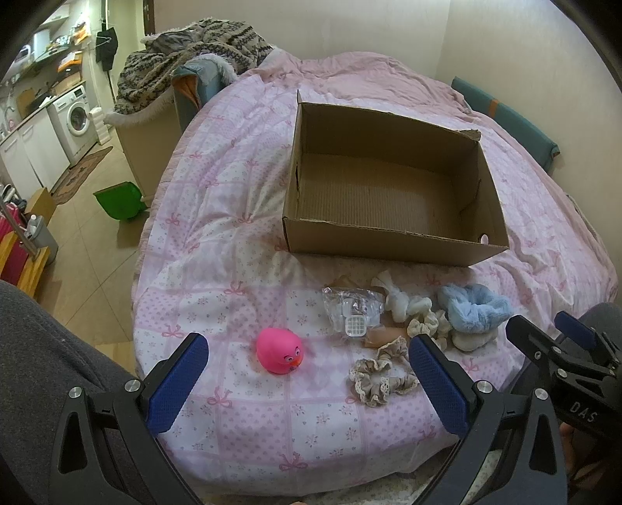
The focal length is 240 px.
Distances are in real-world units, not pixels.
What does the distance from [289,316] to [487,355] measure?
0.24 metres

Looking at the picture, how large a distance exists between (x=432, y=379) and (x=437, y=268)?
259mm

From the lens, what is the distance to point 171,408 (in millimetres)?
68

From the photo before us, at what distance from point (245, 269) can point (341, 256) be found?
12.0 cm

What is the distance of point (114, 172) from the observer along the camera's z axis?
1259 mm

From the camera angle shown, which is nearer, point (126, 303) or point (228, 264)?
point (228, 264)

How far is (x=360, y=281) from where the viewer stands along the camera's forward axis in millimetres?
285

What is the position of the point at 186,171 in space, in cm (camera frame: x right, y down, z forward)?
(-20.6, -15.6, 34.5)

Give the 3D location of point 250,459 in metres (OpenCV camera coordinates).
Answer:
(-0.051, 0.171, 0.153)

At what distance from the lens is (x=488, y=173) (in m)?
0.25

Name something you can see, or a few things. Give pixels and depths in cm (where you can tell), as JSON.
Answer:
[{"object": "empty cardboard box", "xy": [393, 241], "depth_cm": 24.3}, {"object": "beige lace scrunchie", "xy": [379, 375]}, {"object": "clear plastic packet", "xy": [352, 309]}, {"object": "fluffy blue scrunchie", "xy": [474, 307], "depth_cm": 21.5}, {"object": "washing machine", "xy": [78, 121]}, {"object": "bed", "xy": [233, 241], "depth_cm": 29.5}]

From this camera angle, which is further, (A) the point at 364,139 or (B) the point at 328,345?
(A) the point at 364,139

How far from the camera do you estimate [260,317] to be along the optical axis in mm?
248

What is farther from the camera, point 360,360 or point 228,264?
point 228,264

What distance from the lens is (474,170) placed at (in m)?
0.29

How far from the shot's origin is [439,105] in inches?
36.85

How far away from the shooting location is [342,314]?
9.53 inches

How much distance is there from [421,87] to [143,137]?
1.39m
